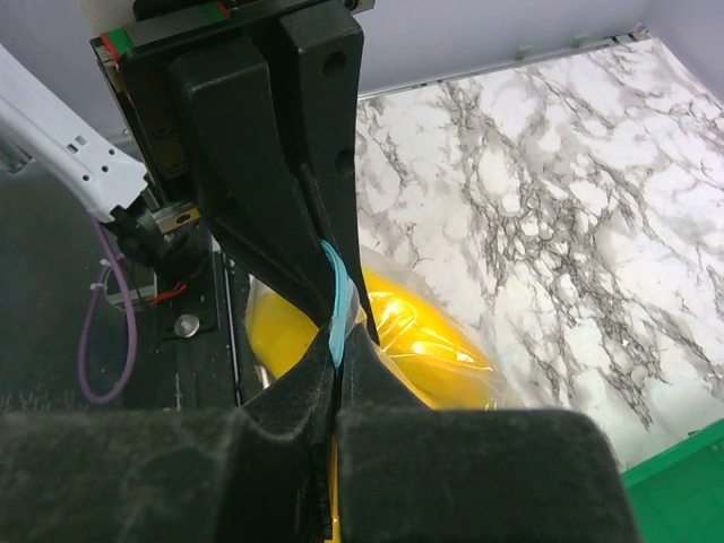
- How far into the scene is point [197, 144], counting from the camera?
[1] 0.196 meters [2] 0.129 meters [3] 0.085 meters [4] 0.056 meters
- [2] 0.129 meters
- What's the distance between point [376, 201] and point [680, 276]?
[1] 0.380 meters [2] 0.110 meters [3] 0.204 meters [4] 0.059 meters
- [1] 0.380 meters
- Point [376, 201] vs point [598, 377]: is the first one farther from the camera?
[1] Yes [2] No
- [1] Yes
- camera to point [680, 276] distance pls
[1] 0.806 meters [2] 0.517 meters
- [2] 0.517 meters
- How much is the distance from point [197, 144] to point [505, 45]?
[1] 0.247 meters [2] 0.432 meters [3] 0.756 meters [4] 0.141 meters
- [3] 0.756 meters
